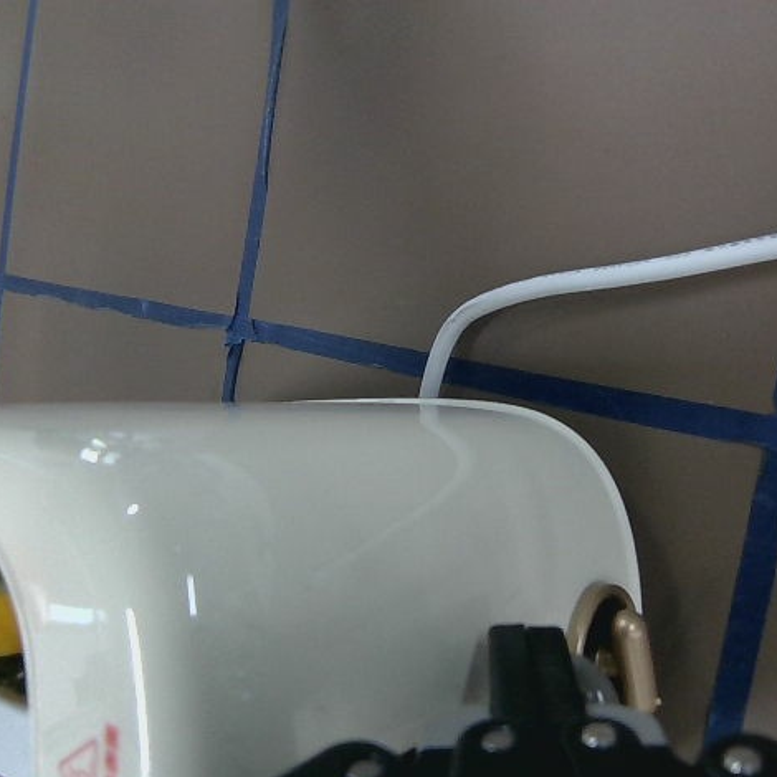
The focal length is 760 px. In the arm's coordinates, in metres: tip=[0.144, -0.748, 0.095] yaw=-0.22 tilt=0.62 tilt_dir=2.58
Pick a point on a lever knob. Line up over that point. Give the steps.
Lever knob: pixel (619, 652)
Going straight down, the gripper lands at: (608, 642)
Offset right in the picture: about 0.003 m
Offset up in the picture: about -0.002 m
Picture right, in the arm's axes = (cos(yaw), sin(yaw)) = (cos(-0.22), sin(-0.22)) = (0.976, -0.218)
Picture up, in the arm's axes = (-sin(yaw), cos(yaw)) = (0.218, 0.976)
Move = offset right * picture right + offset up * picture up = 0.003 * (0.976, -0.218) + (-0.002) * (0.218, 0.976) = (0.002, -0.003) m
Target = tip + move = (0.144, -0.748) + (0.002, -0.003) = (0.146, -0.751) m
Distance to move = sqrt(0.002^2 + (-0.003)^2) = 0.004 m
Lined up before moving (within 0.02 m)? 0.004 < 0.02, so yes
